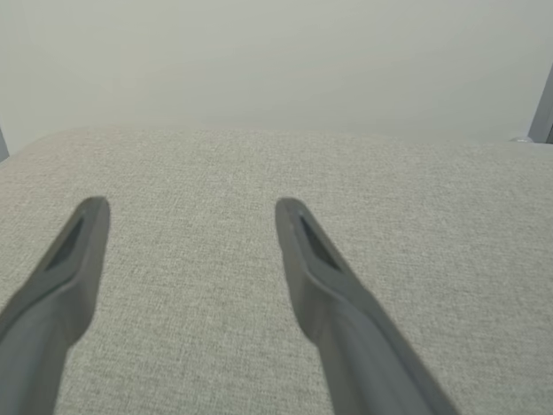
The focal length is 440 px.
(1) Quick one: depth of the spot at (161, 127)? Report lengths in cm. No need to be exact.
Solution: roughly 46cm
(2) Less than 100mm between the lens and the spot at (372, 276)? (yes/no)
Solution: no
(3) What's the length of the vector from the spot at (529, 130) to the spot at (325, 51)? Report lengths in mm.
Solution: roughly 328mm
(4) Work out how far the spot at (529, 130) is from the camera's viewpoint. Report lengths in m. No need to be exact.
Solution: roughly 0.71m
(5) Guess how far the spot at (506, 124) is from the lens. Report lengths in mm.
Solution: roughly 710mm
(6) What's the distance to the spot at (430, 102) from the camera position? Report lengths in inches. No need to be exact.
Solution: roughly 28in
